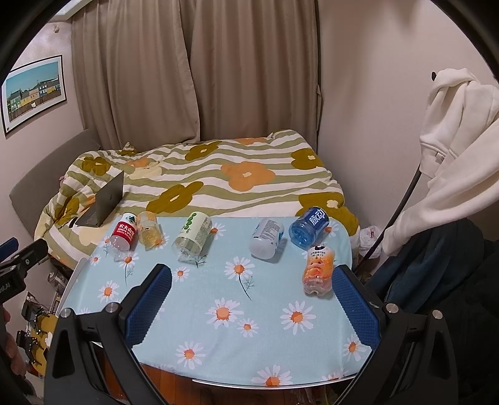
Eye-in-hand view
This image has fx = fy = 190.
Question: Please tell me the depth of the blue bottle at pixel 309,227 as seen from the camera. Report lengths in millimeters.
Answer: 391 mm

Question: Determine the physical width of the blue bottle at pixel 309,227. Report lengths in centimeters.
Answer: 6.5 cm

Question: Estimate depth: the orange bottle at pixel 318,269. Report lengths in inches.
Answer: 12.3 in

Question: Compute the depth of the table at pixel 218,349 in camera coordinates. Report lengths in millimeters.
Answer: 262 mm

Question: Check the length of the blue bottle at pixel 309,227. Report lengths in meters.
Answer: 0.104 m

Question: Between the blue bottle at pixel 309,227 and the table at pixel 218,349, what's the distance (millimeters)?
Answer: 297 mm

